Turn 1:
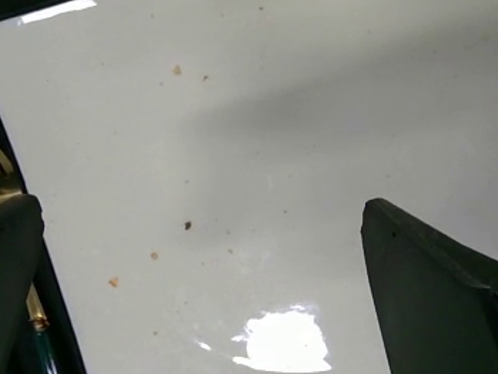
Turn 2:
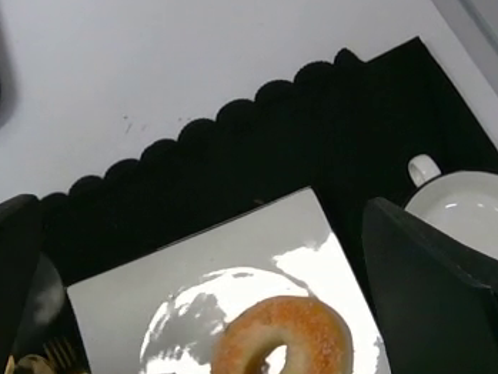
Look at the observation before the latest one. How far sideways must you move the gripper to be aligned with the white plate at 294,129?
3.5 cm right
